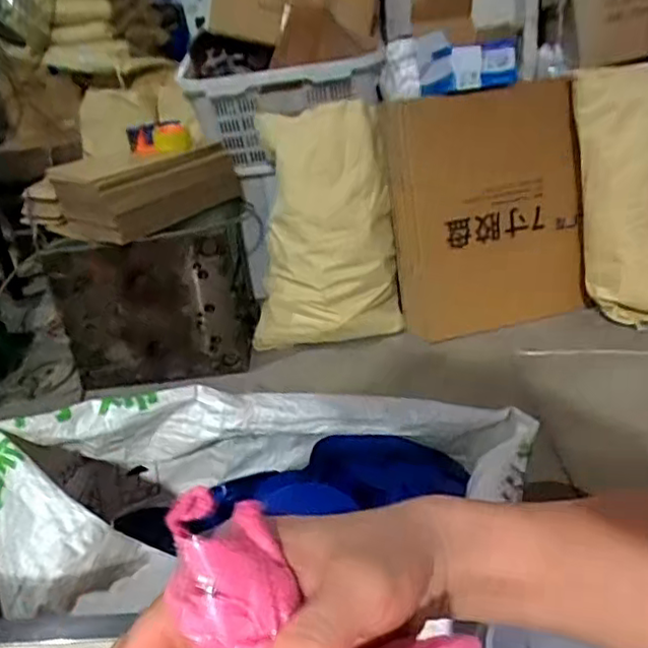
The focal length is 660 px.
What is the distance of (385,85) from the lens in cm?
200.8

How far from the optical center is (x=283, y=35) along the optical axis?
2160 mm

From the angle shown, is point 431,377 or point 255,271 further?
point 255,271

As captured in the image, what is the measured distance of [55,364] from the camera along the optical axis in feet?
6.57

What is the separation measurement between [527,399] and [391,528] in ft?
4.89

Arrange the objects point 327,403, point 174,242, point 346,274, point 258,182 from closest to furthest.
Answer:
point 327,403 < point 174,242 < point 346,274 < point 258,182

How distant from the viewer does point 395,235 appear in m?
1.84

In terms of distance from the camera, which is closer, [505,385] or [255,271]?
[505,385]

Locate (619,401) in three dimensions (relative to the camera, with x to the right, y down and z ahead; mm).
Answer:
(663, 175, 1484)

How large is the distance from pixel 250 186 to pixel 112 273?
0.61 metres

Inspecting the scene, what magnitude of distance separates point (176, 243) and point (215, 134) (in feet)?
2.00

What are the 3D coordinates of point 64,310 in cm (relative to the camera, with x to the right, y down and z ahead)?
(-68.2, -3.6, 173.5)

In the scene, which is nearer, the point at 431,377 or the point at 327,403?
the point at 327,403

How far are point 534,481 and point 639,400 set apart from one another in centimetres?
41.8

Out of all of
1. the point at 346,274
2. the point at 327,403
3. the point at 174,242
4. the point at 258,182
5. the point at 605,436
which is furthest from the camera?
the point at 258,182

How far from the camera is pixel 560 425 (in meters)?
1.42

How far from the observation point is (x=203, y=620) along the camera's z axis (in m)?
0.22

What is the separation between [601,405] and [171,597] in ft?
4.82

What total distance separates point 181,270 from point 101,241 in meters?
0.21

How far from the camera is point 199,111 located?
1.99m

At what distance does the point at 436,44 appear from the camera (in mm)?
1799

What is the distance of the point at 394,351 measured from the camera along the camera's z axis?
68.75 inches

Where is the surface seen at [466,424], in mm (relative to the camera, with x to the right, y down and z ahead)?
(238, 167, 1101)
